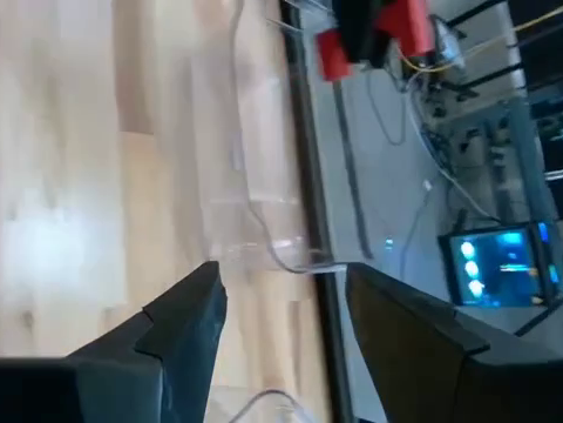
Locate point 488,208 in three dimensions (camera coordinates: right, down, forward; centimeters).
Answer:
(167.8, -2.2, 321.3)

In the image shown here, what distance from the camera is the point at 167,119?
0.358m

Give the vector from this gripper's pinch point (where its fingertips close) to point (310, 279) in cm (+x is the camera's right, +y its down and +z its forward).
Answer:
(3.1, 6.1, 34.9)

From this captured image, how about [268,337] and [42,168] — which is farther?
[268,337]

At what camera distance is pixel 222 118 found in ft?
1.332

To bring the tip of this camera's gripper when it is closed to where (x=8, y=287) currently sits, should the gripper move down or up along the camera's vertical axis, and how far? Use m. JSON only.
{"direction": "down", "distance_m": 0.033}

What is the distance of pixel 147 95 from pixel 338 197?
263 millimetres

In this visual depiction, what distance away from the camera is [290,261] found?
440 mm

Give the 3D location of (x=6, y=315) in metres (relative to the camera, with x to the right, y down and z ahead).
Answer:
(-0.187, 0.071, 0.242)

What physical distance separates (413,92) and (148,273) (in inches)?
128.23

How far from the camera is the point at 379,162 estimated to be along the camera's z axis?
8.517ft

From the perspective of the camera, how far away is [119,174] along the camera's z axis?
31.5 cm

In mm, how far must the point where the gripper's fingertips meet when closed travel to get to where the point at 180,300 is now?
39

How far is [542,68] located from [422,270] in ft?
6.083

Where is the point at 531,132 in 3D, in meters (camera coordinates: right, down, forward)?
(1.963, -0.622, 3.130)

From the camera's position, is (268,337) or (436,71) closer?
(268,337)

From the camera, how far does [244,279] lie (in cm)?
39.0

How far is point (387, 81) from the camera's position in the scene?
2.911 meters

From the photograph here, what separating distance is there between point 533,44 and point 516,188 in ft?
3.750

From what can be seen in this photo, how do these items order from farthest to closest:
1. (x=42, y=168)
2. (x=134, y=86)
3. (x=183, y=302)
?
1. (x=134, y=86)
2. (x=42, y=168)
3. (x=183, y=302)

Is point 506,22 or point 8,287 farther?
point 506,22

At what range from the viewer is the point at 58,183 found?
0.917 ft

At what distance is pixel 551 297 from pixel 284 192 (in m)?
2.959

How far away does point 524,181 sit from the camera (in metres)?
3.150

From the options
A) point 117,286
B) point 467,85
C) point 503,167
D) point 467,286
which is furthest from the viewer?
point 467,85

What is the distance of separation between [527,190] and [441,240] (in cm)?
81.2

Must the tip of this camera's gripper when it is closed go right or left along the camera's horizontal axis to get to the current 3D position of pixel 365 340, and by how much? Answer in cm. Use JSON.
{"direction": "right", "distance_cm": 1.8}
